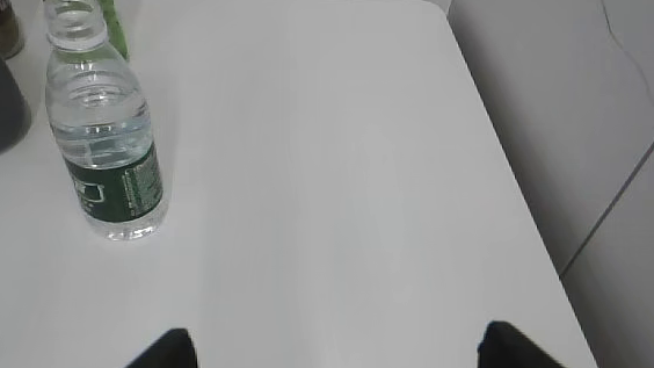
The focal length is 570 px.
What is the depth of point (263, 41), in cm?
58.9
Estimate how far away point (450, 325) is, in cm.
40.6
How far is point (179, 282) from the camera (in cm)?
40.1
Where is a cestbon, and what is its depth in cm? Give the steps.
Pixel: (101, 146)
Opposite edges: (52, 132), (144, 98)
Size in pixels = sqrt((144 - 52)^2 + (132 - 98)^2) = 98 px
Actual size ≈ 5.7 cm
Distance from the camera = focal length * actual size / size in pixels = 570 * 5.7 / 98 = 33.2 cm
